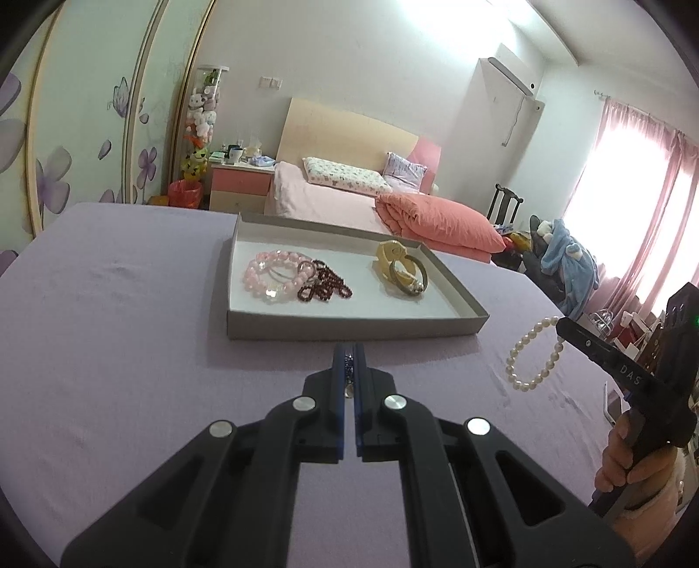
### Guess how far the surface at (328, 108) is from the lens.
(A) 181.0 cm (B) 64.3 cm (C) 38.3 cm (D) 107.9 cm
A

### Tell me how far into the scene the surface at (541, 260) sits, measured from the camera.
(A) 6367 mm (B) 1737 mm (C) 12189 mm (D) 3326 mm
B

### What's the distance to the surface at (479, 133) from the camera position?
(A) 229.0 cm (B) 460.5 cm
A

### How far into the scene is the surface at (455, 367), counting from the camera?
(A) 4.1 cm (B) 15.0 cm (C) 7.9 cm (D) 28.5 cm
D

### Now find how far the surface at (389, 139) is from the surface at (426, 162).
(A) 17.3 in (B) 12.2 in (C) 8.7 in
A

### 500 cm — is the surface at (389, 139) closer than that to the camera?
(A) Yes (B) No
A

